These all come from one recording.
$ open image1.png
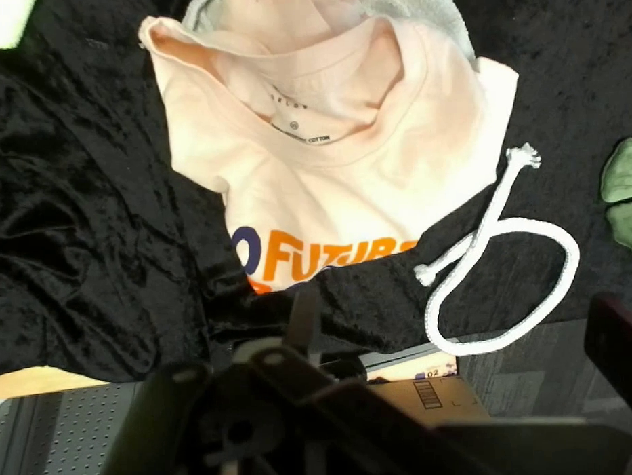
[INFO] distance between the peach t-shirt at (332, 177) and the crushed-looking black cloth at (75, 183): 21 cm.
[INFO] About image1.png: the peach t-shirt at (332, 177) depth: 33 cm.
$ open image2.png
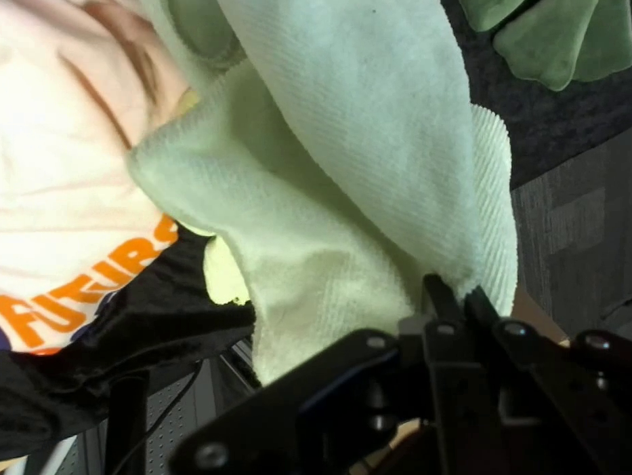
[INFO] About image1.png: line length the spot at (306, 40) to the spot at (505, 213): 31 cm.
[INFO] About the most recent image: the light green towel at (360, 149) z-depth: 16 cm.
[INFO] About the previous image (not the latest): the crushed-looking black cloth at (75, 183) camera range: 41 cm.
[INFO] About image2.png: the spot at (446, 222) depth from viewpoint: 15 cm.
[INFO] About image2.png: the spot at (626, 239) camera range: 204 cm.
